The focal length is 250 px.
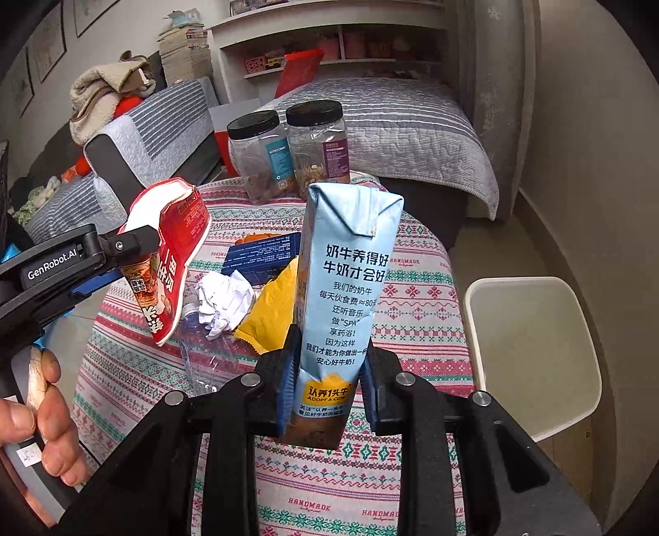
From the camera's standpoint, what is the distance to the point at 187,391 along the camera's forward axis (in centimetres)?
24.9

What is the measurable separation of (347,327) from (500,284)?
0.996 ft

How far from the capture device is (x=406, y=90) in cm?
54.4

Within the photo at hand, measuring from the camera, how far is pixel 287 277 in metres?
0.278

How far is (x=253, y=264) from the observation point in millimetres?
312

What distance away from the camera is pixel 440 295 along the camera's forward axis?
11.62 inches

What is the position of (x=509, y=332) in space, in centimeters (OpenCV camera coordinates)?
(32.4, 11.4, 36.4)

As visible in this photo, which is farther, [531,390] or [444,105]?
[444,105]

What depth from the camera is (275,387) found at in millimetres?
75

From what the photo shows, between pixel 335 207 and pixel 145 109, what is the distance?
0.976 m

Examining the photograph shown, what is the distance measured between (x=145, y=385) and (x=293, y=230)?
1.060 ft

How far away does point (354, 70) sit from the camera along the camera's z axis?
39.78 inches

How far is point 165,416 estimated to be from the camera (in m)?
0.054

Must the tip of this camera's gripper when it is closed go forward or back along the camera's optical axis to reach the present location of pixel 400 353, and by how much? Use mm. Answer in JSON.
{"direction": "forward", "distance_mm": 130}

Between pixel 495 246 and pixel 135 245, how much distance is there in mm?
834

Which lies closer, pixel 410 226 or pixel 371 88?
pixel 410 226

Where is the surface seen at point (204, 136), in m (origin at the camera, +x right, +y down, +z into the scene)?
(-0.586, -0.624, 0.969)

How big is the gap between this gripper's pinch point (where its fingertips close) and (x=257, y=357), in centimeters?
17.9

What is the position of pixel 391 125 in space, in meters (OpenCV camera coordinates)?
(0.119, -0.275, 0.419)

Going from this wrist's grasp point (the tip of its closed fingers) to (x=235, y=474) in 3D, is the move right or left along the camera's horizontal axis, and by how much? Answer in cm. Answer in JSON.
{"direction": "left", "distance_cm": 2.2}

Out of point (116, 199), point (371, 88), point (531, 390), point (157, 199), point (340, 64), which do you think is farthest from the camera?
point (340, 64)

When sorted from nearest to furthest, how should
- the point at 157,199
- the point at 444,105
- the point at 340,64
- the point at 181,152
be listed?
the point at 157,199
the point at 444,105
the point at 181,152
the point at 340,64

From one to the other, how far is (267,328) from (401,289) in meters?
0.168

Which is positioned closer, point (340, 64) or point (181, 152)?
point (181, 152)

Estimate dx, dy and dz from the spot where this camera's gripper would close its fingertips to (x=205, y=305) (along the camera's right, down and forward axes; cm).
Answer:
(-13.1, 0.1, 11.2)

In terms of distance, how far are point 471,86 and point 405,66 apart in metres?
0.691

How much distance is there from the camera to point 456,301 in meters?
0.293
